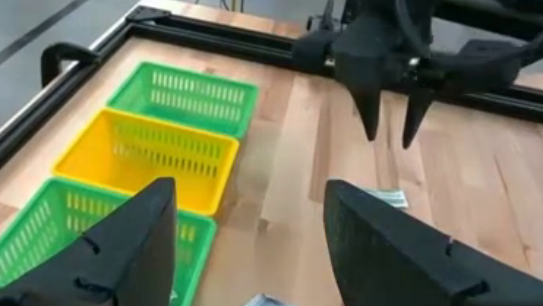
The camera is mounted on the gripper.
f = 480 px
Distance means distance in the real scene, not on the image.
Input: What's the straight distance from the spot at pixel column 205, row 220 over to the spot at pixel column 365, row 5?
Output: ~21.5 cm
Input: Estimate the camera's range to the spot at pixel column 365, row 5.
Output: ~38.1 cm
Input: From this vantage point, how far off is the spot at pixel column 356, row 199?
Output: ~9.6 cm
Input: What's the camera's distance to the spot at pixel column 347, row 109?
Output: ~67.9 cm
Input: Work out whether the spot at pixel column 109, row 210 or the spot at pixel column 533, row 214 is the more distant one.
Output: The spot at pixel column 533, row 214
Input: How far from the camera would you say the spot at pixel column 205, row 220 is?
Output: ~39.0 cm
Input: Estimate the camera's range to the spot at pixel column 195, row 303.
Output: ~40.6 cm
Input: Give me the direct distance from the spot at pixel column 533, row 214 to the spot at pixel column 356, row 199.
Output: ~54.4 cm
